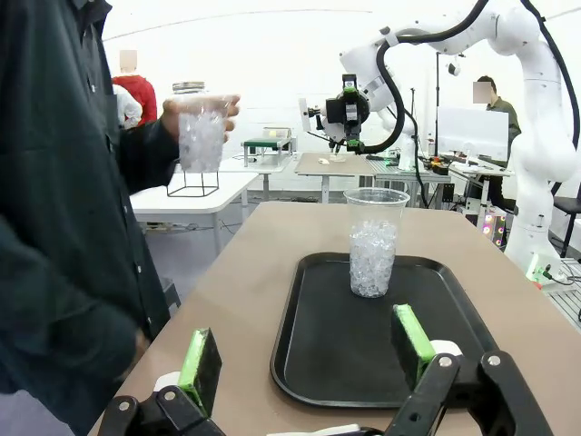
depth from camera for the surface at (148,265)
0.482 meters

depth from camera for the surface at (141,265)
0.446 meters

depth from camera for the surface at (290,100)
3.624 meters

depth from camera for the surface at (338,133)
0.674 meters

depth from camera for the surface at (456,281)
0.474 meters

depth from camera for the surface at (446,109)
2.239 meters

